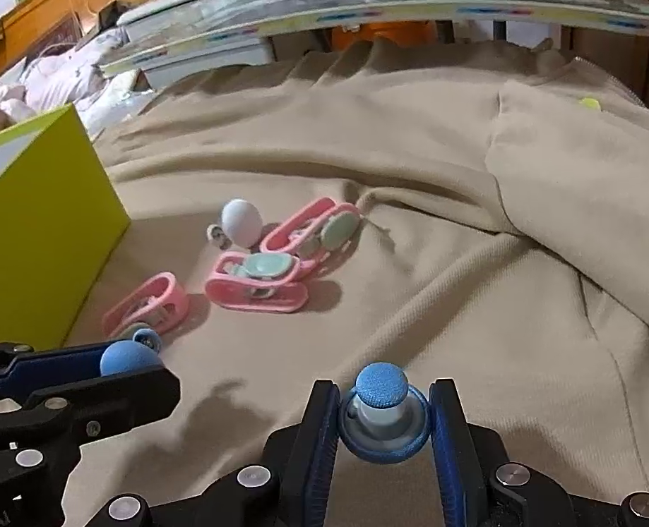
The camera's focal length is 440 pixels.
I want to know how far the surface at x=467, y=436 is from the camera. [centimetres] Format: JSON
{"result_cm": 8.8}
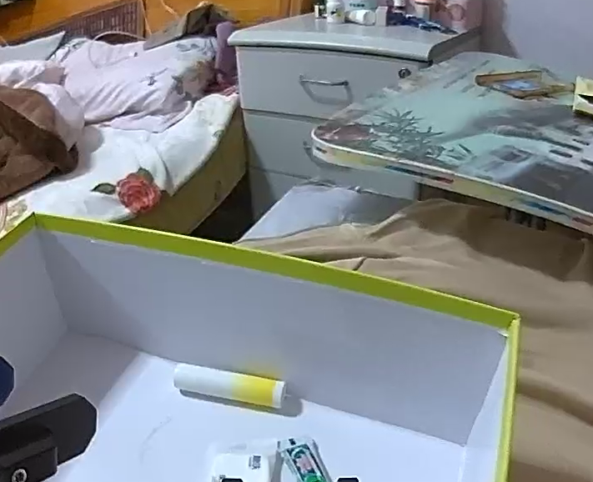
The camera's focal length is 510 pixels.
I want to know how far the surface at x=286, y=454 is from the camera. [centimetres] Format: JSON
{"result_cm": 24.2}
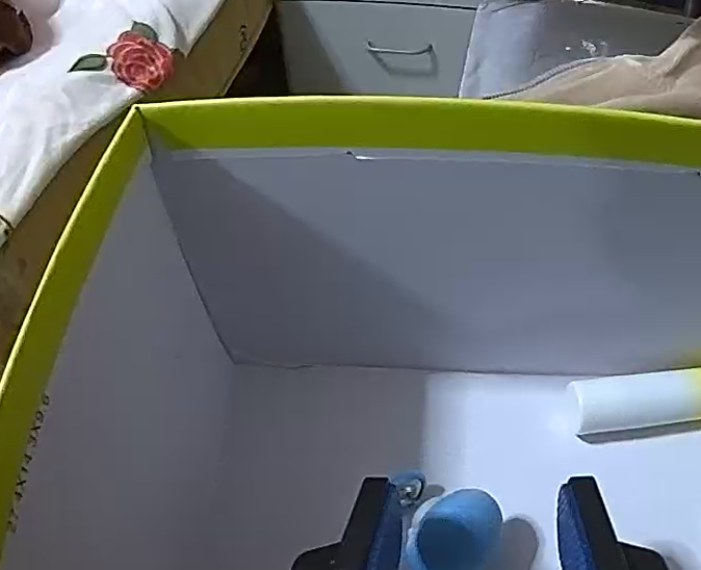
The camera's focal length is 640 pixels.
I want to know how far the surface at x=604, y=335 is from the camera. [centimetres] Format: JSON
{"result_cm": 16.4}
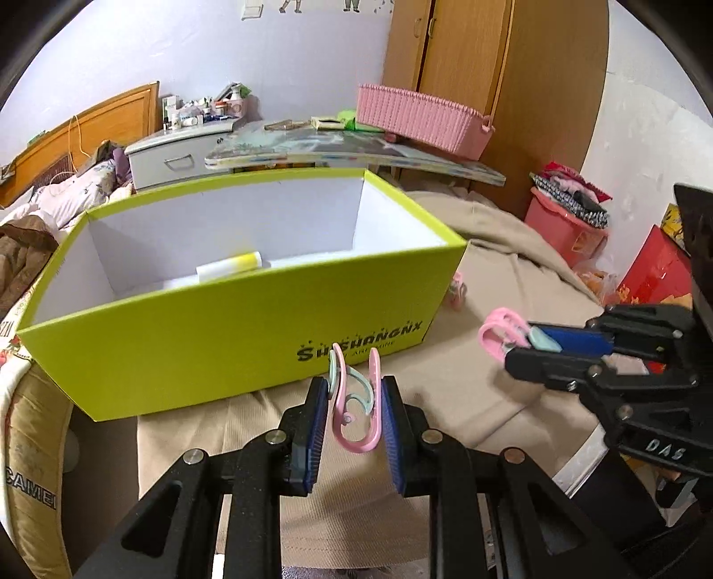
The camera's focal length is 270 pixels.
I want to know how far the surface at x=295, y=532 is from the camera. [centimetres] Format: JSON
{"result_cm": 11.3}
